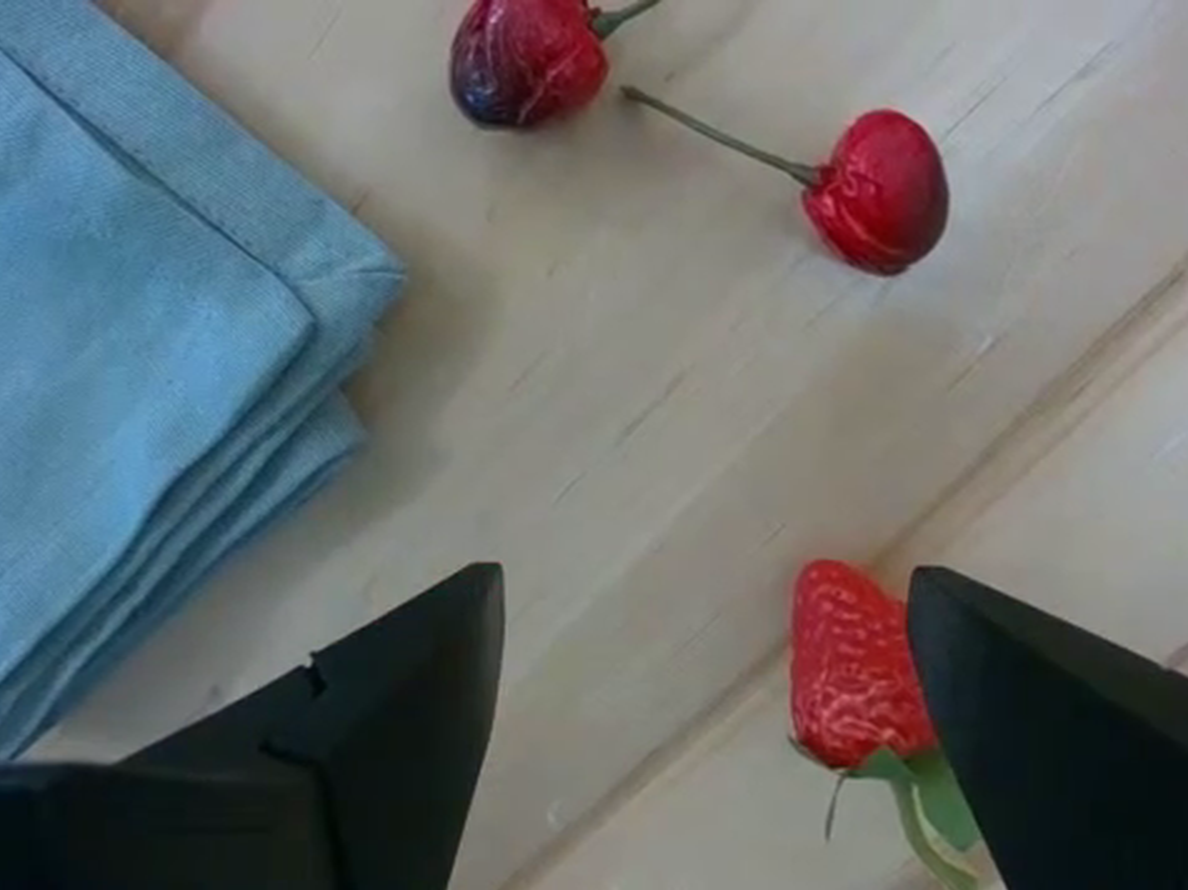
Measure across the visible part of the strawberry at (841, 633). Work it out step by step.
Actual size ~ 3.3 cm
Edge pixels: (824, 562), (870, 754)
Apparent size = sqrt((870 - 824)**2 + (754 - 562)**2) = 197 px
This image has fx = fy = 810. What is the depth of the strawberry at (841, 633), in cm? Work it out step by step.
Distance = focal length * actual size / apparent size = 810 * 3.3 / 197 = 13.6 cm
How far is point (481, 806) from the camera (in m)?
0.168
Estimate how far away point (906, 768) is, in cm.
12.5
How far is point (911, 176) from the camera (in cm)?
11.1
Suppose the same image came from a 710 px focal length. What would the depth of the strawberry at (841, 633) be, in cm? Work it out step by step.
Distance = focal length * actual size / apparent size = 710 * 3.3 / 197 = 11.9 cm
